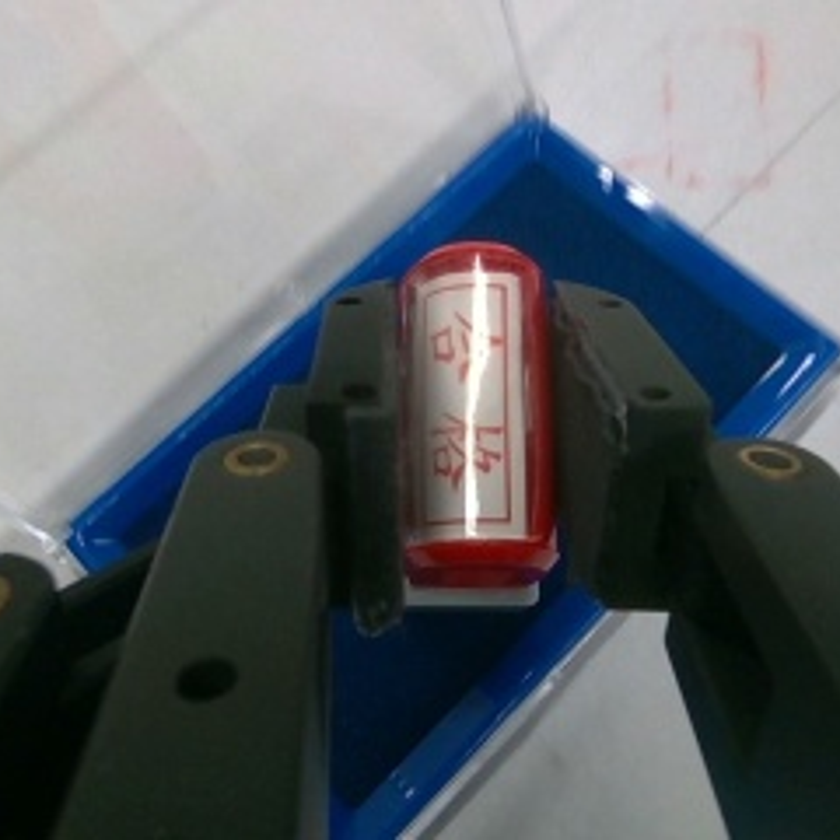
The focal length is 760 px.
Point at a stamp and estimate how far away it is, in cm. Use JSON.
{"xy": [477, 411], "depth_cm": 10.2}
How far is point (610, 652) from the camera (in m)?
0.147
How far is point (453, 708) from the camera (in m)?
0.132
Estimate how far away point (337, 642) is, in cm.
13.8
